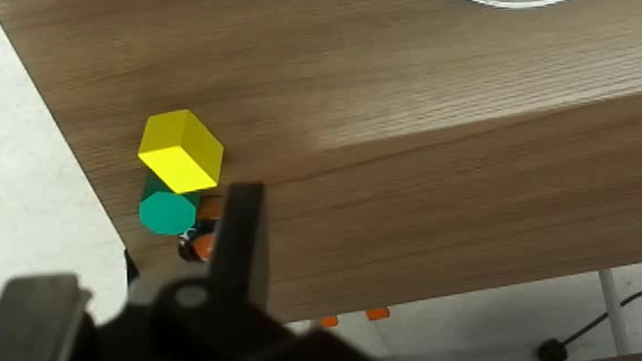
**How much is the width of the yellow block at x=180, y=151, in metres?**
Approx. 0.04 metres

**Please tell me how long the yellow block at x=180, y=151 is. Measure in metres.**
Approx. 0.06 metres

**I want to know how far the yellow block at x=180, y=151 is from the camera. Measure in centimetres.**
Approx. 51 centimetres

